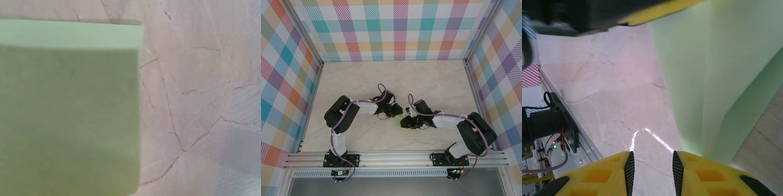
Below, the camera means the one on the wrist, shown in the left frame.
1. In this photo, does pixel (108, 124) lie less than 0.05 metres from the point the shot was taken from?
no
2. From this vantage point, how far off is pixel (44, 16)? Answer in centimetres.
6.9 centimetres
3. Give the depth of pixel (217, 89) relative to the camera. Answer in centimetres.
15.4 centimetres
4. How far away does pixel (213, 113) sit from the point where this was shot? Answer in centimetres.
15.7 centimetres
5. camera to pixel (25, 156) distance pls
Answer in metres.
0.070 metres
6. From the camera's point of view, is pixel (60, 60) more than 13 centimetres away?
no
